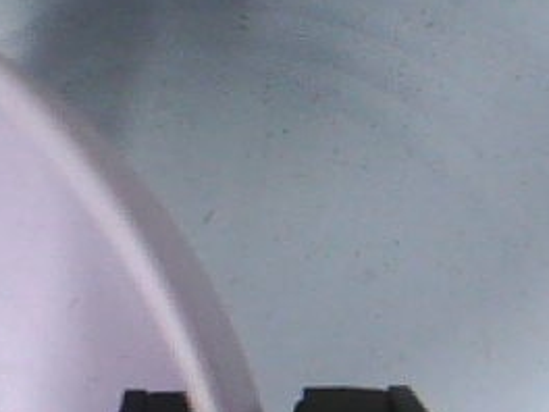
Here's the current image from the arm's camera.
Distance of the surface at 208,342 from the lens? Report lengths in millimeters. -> Maybe 98 mm.
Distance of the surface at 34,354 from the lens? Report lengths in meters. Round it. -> That's 0.15 m.
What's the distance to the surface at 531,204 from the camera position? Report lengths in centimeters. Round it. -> Close to 20 cm.
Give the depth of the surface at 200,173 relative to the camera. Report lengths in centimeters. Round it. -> Depth: 21 cm.
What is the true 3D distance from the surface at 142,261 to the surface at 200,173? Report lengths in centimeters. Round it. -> Roughly 11 cm in a straight line.
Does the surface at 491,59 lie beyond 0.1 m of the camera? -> yep
